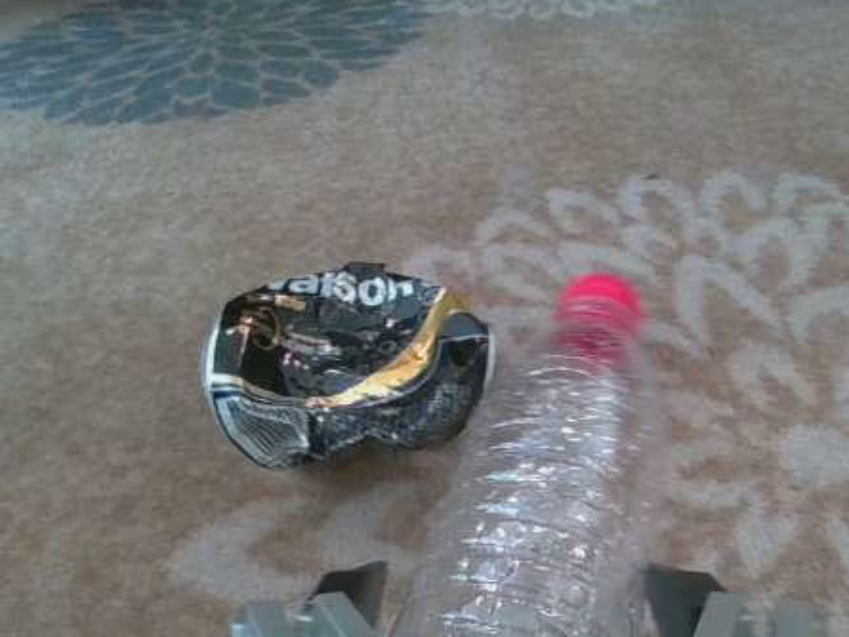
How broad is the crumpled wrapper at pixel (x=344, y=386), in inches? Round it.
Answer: 4
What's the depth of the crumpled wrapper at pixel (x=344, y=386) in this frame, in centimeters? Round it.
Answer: 26
